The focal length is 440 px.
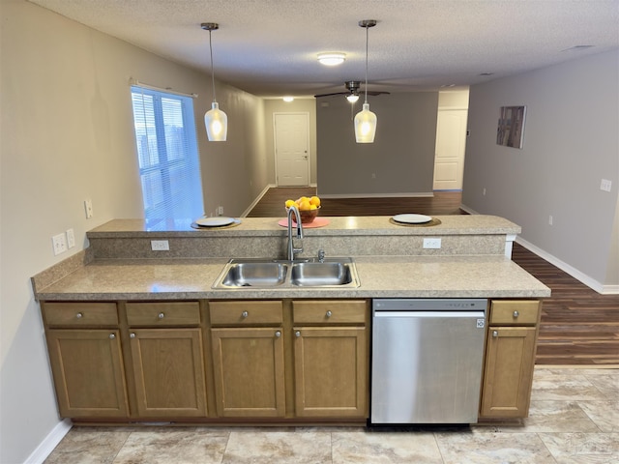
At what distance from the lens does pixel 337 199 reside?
9.49 metres

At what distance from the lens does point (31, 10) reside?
2.13m

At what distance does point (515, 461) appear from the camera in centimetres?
217

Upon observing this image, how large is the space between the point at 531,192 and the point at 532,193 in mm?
31

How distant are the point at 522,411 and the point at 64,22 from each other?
3244 mm

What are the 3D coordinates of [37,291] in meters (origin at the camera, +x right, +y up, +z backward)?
(-1.36, -0.30, -2.20)

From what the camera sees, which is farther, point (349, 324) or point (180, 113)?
point (180, 113)

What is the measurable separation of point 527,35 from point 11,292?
350 centimetres

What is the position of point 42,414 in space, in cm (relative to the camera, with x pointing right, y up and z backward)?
(-137, -93, -225)

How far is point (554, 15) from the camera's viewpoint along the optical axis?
251 centimetres

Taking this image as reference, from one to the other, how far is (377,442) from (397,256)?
1.05 metres

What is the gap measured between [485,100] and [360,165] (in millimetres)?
3093

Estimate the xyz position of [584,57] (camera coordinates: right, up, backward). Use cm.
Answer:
(267, 169, -426)

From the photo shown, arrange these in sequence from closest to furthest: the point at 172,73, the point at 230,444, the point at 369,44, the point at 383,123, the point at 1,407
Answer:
the point at 1,407, the point at 230,444, the point at 369,44, the point at 172,73, the point at 383,123

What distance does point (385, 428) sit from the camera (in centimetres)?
242

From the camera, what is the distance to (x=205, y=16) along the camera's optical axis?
2426mm

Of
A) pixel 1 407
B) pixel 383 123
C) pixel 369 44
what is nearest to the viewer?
pixel 1 407

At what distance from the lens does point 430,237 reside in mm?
2697

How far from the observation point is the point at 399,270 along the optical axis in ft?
8.07

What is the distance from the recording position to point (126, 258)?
2.75m

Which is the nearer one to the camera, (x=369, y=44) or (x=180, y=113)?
(x=369, y=44)

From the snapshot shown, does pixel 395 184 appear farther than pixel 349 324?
Yes

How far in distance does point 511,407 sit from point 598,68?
3429 mm
